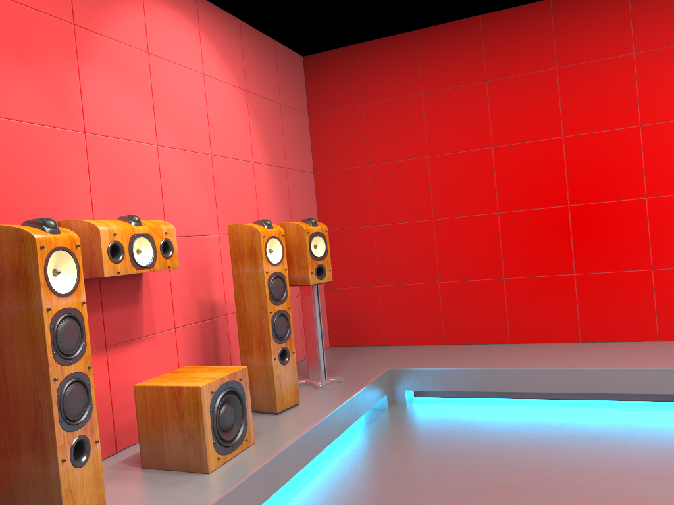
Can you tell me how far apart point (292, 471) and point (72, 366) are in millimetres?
1180

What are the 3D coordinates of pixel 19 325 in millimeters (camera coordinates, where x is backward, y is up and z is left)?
(-1779, -222, 968)

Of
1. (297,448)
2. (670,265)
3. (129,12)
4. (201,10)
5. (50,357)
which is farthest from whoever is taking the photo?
(670,265)

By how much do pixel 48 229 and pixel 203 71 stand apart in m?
2.07

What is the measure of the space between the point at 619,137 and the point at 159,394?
3464 millimetres

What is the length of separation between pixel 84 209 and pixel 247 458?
1.33 m

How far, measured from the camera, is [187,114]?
3.43m

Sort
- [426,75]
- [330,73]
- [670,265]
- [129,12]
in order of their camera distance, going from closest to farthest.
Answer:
1. [129,12]
2. [670,265]
3. [426,75]
4. [330,73]

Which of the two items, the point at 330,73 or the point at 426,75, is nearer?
the point at 426,75

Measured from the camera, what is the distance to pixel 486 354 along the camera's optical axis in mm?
4150

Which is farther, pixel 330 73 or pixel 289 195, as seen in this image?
pixel 330 73

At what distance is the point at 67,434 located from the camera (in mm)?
1813

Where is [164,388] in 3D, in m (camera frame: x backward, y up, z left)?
(-2.42, -0.57, 0.71)

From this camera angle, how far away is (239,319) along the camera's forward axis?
321cm

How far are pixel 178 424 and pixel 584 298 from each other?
10.1ft

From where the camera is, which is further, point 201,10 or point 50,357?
point 201,10

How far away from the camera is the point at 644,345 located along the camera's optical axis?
13.0ft

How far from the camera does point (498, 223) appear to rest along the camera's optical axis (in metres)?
4.43

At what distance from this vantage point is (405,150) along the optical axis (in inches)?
184

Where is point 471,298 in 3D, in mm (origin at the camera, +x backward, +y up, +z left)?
(-4532, -355, -1045)

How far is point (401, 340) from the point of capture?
15.7 ft

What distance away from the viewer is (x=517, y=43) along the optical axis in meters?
4.31

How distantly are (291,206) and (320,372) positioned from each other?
1.44 m
